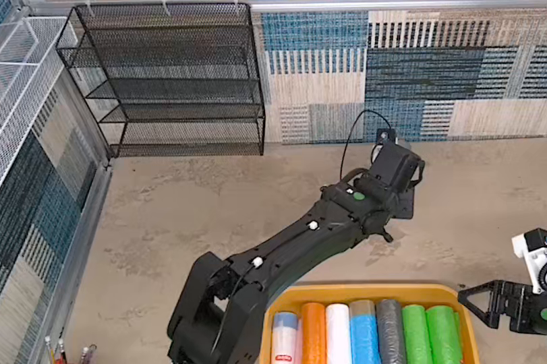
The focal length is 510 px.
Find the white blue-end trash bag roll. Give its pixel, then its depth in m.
(338, 325), 0.861 m
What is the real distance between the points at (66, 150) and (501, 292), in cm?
93.5
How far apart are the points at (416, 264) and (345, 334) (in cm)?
24.6
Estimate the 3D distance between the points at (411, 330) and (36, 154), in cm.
78.3
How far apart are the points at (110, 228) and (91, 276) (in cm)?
11.6
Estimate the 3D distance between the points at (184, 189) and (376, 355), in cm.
59.3
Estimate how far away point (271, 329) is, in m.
0.896
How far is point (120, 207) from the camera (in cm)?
112.9
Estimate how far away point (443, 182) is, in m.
1.158
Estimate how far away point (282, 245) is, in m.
0.596
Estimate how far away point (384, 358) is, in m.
0.824
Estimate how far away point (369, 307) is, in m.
0.880
